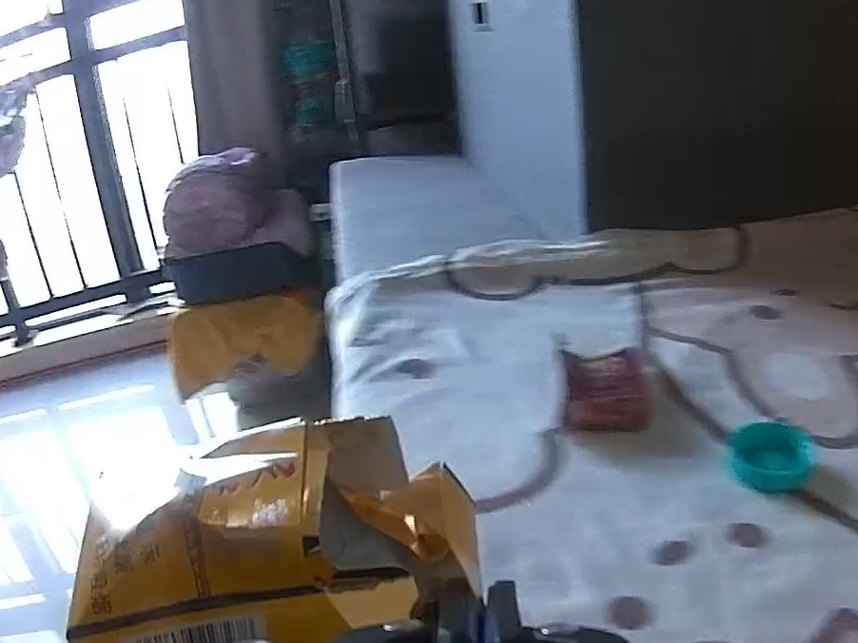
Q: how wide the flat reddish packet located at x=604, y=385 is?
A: about 0.054 m
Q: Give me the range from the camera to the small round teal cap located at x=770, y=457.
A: about 0.392 m
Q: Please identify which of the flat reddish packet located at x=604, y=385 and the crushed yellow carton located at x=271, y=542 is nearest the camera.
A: the crushed yellow carton
